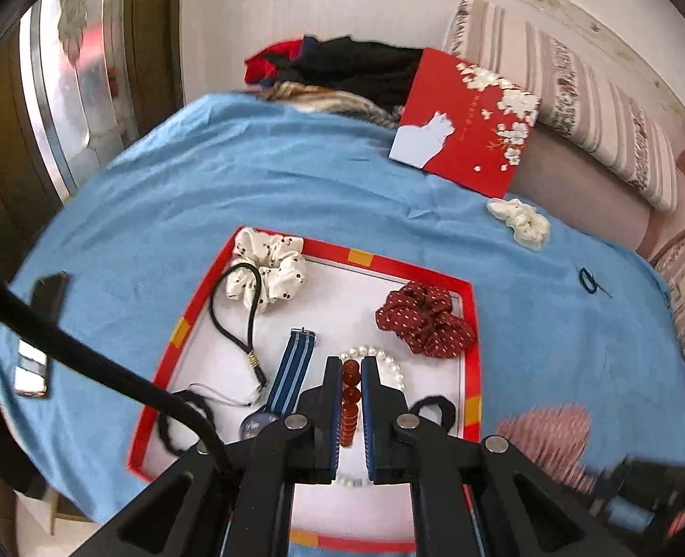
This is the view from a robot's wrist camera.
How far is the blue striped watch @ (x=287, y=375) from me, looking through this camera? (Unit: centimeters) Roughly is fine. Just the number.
20
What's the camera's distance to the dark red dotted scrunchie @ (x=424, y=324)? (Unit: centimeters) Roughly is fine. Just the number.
24
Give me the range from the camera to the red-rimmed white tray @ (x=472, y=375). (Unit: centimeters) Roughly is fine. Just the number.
24
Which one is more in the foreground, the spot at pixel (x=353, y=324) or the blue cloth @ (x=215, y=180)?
spot at pixel (x=353, y=324)
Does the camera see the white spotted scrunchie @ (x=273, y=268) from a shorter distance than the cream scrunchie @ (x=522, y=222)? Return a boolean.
true
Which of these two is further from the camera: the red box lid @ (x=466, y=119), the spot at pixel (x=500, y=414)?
red box lid @ (x=466, y=119)
